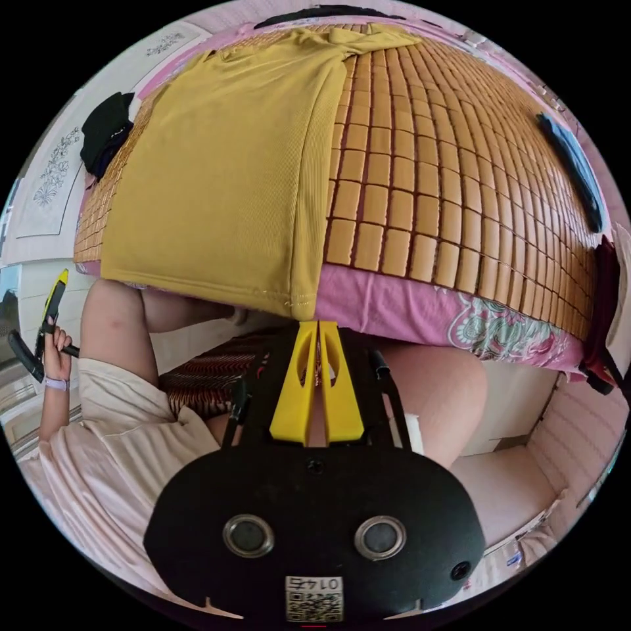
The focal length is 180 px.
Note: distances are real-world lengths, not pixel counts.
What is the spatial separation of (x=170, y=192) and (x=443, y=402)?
0.412 m

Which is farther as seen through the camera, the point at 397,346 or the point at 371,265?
the point at 397,346

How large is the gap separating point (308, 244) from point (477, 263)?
162 millimetres

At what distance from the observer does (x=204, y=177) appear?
0.161 metres

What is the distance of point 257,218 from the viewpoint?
15.9 cm

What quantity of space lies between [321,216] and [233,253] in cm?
9.5

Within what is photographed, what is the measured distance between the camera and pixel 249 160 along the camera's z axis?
0.494 ft

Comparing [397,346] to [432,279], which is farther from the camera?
[397,346]

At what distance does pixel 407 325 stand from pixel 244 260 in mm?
175

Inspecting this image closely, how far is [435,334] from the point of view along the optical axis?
17.3 cm

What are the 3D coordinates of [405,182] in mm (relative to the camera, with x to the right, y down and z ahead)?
(84, -128, 131)

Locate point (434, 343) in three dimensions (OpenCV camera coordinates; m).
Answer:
(0.134, 0.025, 0.181)

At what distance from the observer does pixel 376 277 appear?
0.153 meters

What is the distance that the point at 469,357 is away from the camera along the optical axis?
16.9 cm

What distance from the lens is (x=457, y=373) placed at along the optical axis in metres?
0.156

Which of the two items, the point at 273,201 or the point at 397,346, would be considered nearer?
the point at 273,201

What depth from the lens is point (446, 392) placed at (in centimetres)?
14.5

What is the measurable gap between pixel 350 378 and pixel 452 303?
0.474 feet

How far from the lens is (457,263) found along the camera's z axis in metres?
0.135

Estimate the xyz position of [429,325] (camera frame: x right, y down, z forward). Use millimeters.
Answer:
(117, 5, 168)
